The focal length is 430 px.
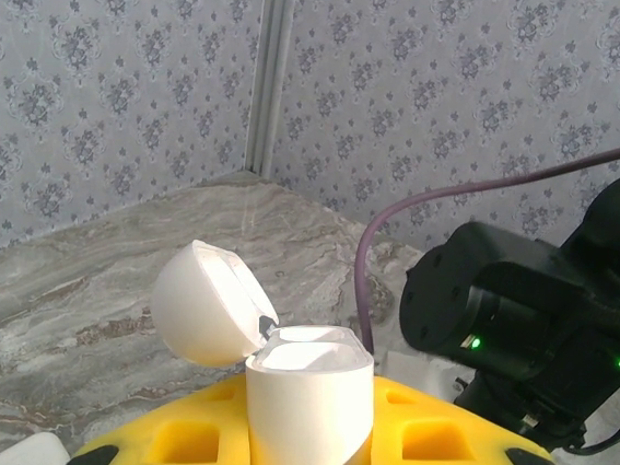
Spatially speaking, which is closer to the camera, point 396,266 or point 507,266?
point 507,266

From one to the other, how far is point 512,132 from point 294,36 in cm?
42.5

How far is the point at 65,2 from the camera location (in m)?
0.487

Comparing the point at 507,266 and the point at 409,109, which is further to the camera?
the point at 409,109

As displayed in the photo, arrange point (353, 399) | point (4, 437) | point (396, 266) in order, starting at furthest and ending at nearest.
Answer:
point (396, 266) > point (4, 437) > point (353, 399)

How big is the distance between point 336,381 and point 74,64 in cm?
59.8

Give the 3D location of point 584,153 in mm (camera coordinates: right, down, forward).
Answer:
(392, -112, 622)

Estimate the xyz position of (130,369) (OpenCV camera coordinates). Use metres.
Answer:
(-0.174, 0.132, 0.406)

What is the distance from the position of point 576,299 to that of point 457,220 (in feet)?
1.930

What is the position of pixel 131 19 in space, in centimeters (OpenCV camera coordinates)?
(-23.7, -28.4, 56.5)

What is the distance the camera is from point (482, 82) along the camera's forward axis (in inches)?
26.20

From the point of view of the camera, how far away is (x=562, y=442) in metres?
0.226

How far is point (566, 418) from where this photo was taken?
0.703 ft

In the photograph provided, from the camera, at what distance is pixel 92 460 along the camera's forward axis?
58mm

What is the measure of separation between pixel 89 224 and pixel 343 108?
1.582 feet

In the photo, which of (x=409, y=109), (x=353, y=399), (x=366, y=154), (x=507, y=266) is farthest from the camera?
(x=366, y=154)

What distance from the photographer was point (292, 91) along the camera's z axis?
0.848 m

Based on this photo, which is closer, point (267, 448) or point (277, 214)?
point (267, 448)

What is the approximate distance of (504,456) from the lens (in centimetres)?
6.0

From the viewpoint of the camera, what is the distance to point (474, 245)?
0.194 m

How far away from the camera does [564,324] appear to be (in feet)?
0.632

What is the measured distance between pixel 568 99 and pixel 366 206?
0.367m

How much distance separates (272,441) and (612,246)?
184 mm
